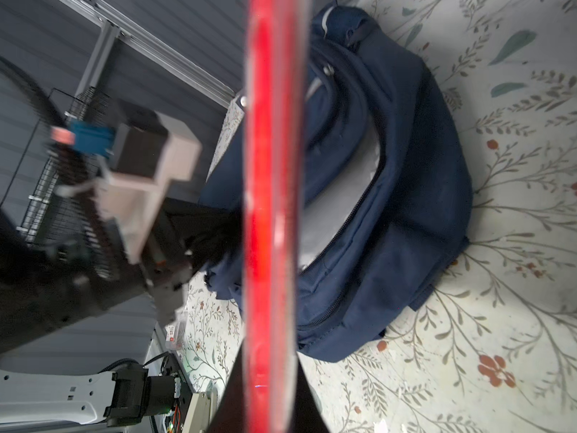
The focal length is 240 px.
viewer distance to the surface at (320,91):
21.7 centimeters
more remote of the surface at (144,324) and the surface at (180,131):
the surface at (144,324)
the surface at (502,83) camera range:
22.3 centimeters
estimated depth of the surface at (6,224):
12.0 centimeters
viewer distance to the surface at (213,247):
22.6 centimeters
